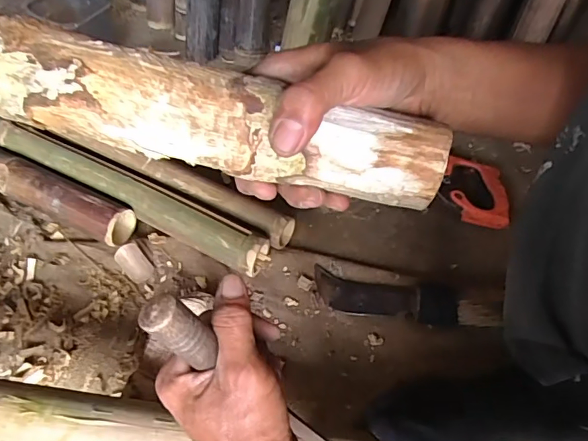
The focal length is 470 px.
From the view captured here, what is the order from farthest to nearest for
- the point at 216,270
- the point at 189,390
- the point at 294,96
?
the point at 216,270
the point at 189,390
the point at 294,96

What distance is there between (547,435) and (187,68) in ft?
1.540

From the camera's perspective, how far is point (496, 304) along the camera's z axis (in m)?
0.565

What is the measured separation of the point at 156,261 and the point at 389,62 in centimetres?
44.1

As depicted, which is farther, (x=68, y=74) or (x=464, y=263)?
(x=464, y=263)

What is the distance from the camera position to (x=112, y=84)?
0.257 metres

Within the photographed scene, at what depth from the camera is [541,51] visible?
327 millimetres

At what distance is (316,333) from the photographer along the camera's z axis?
1.890 ft

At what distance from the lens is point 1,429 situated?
0.386 m

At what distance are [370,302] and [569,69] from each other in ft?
1.136

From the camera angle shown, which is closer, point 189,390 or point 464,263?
point 189,390

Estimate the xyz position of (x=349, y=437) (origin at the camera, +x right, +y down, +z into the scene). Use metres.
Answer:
(0.052, 0.204, 0.441)

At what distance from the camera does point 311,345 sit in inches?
22.31

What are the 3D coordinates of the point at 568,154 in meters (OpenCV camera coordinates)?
(0.178, -0.043, 0.317)

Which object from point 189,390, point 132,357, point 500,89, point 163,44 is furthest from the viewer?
point 163,44

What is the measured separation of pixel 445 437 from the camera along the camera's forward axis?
429mm

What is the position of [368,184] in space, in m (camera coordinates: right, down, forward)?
(0.045, -0.022, 0.287)

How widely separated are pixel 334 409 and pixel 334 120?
36.2cm

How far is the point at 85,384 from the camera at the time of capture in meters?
0.512

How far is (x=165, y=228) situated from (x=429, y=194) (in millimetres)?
419

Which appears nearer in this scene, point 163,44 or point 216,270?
point 216,270

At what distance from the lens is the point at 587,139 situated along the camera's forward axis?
305mm

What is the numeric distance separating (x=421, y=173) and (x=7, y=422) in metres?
0.396
